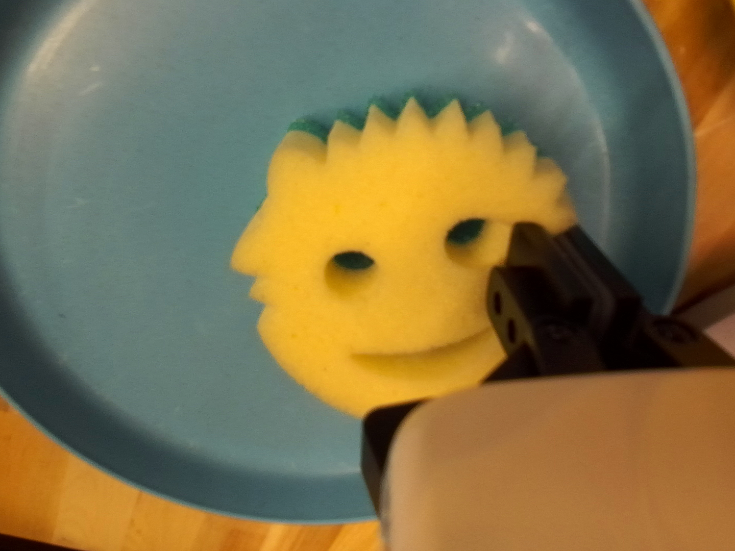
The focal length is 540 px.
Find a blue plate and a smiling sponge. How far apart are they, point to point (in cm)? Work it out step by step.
Blue plate: at (100, 111), depth: about 17.2 cm
Smiling sponge: at (372, 245), depth: about 15.2 cm
Gap in the image plane: about 9.5 cm
Depth gap = 17.2 - 15.2 = 2.0 cm
Distance = sqrt(gap in the image plane^2 + depth gap^2) = sqrt(9.5^2 + 2.0^2) = 9.7 cm
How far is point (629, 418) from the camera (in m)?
0.072
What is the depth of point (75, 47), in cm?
16.2
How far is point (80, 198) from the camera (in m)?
0.186
